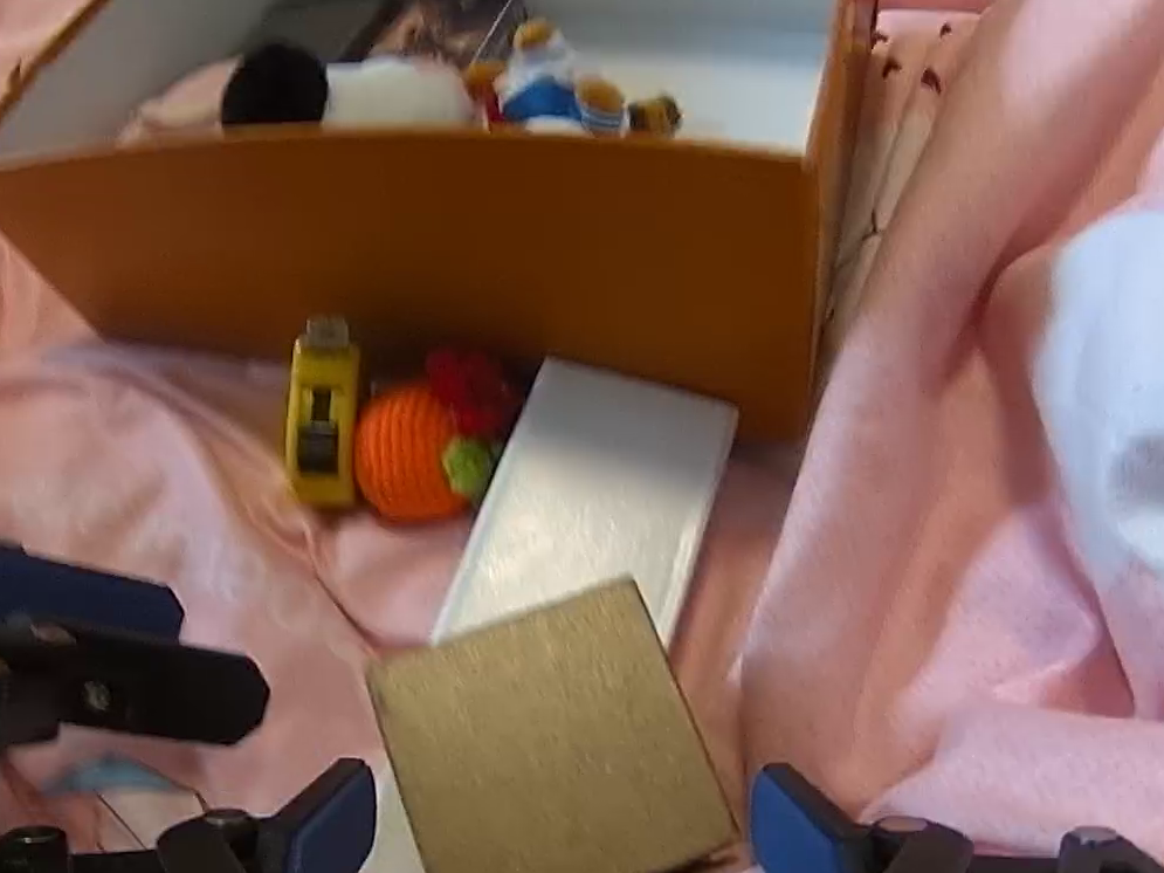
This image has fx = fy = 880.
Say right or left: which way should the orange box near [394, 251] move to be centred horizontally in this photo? right
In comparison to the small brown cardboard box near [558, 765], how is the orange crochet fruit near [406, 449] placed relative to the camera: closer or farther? farther
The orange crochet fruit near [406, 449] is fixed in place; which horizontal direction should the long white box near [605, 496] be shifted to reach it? left
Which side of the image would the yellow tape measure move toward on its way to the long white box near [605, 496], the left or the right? right
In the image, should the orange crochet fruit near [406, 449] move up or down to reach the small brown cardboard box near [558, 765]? down
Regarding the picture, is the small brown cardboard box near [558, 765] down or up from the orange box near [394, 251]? down
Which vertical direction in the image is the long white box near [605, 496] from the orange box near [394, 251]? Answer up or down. down
